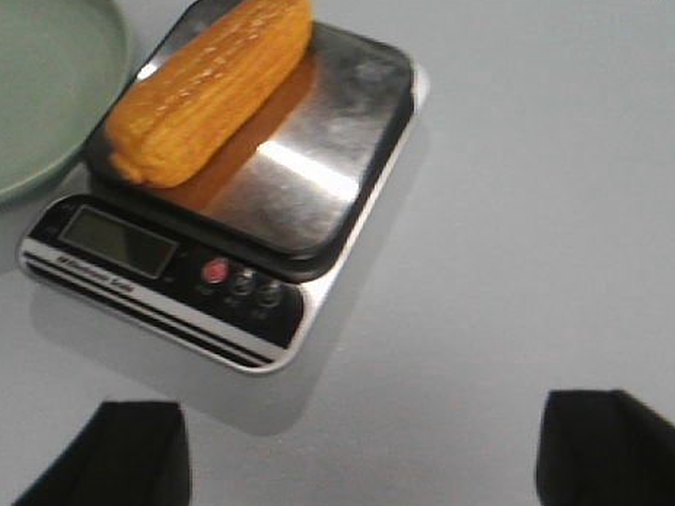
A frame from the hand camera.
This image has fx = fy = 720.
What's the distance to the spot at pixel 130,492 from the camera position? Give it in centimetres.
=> 9.7 centimetres
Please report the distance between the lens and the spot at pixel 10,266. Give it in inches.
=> 14.7 inches
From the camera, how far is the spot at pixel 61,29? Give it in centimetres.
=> 43.8 centimetres
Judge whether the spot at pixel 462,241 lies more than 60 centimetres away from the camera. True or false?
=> False
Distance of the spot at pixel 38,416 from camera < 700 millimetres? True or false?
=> True
